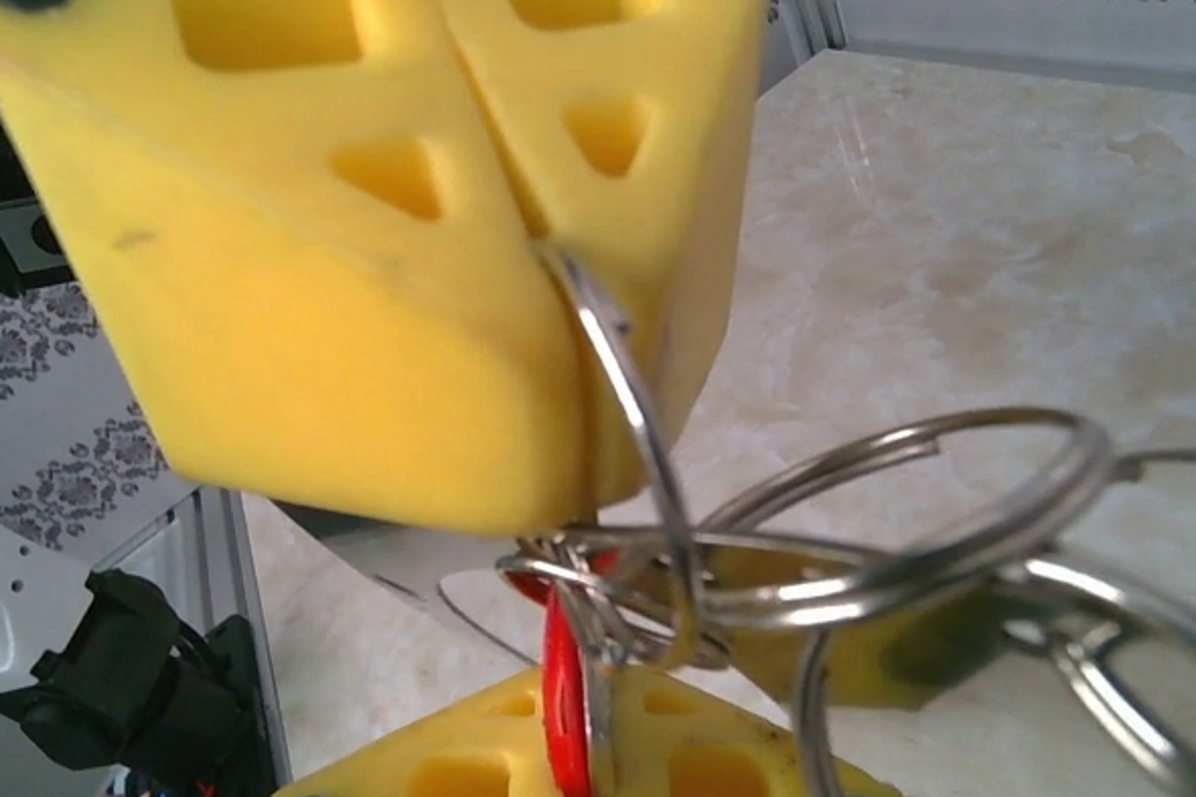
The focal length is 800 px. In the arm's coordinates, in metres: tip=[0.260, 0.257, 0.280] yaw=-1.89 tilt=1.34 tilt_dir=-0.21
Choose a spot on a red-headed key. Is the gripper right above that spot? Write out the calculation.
Red-headed key: at (566, 696)
Going straight down, the gripper lands at: (591, 711)
Error right in the picture: about 0.008 m, ignoring height (the point only appears left of the landing spot because of the viewpoint)
Error up in the picture: about -0.011 m
Picture right, in the arm's axes = (cos(yaw), sin(yaw)) = (cos(-1.89), sin(-1.89)) = (-0.314, -0.949)
Picture up, in the arm's axes = (-sin(yaw), cos(yaw)) = (0.949, -0.314)
Move = error right * picture right + error up * picture up = 0.008 * (-0.314, -0.949) + (-0.011) * (0.949, -0.314) = (-0.013, -0.004) m
Target = tip + move = (0.260, 0.257) + (-0.013, -0.004) = (0.247, 0.253) m
Distance to move = sqrt((-0.013)^2 + (-0.004)^2) = 0.014 m
Lined up (within 0.02 m)? 0.014 < 0.02, so yes
